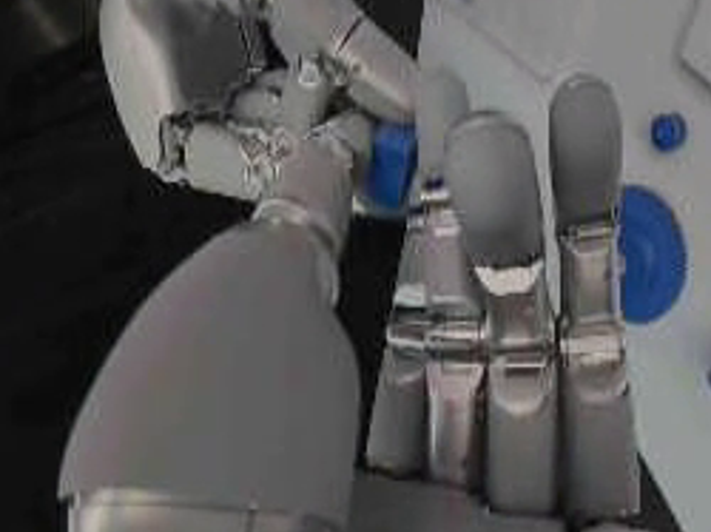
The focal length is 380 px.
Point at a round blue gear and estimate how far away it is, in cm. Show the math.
Position in the image: (652, 251)
Edges: (654, 194), (654, 320)
Apparent size = 320 − 194 = 126 px
Actual size ≈ 5.1 cm
Distance from the camera = focal length × actual size ÷ apparent size = 380 × 5.1 ÷ 126 = 15.4 cm
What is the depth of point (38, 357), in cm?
63.0
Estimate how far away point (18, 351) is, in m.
0.63
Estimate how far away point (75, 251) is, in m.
0.79
